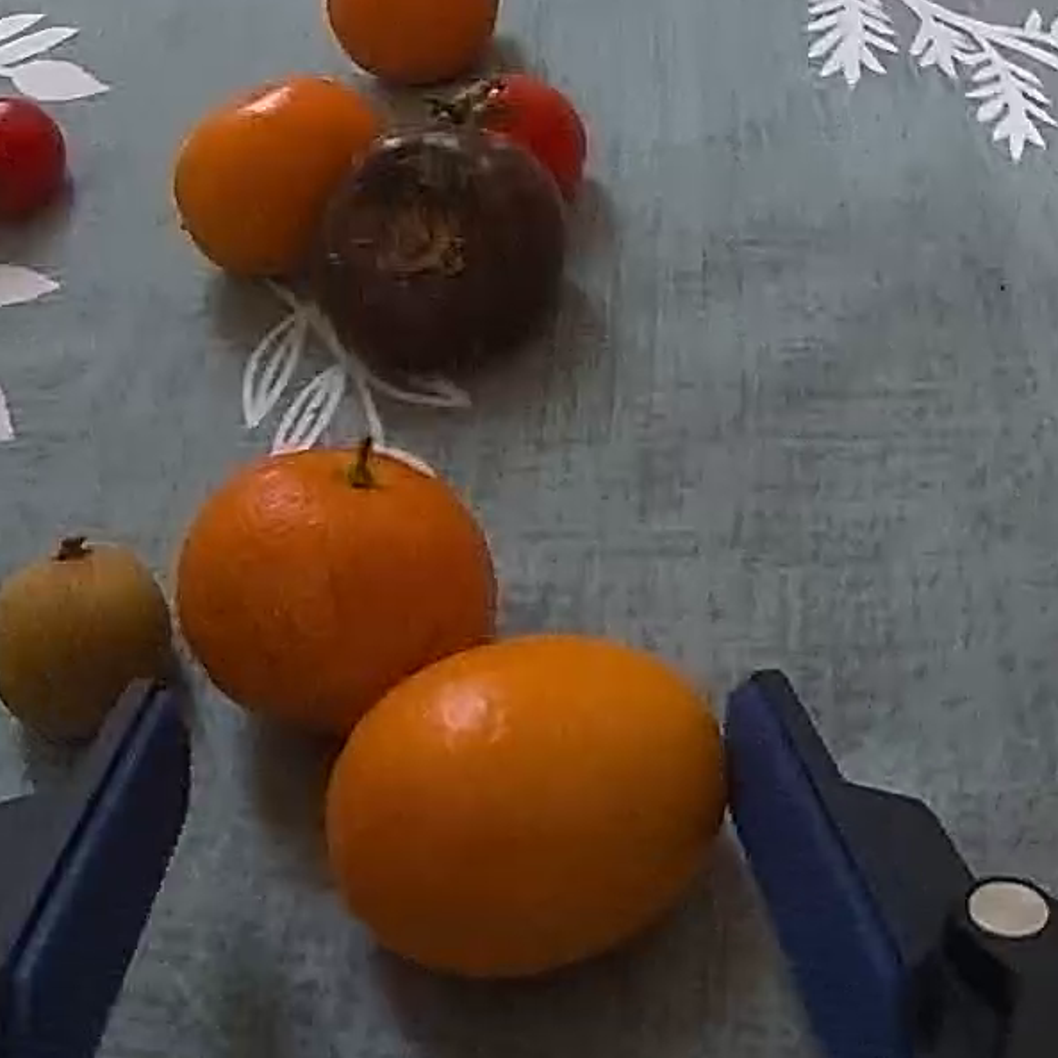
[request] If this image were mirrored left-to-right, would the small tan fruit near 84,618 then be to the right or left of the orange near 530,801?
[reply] Right.
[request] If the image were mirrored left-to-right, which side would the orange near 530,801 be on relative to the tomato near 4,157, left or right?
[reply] Left.
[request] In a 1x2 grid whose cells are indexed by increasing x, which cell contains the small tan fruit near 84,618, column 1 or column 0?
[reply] Column 0.
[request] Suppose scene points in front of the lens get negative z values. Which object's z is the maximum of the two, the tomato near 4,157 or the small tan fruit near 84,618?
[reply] The small tan fruit.
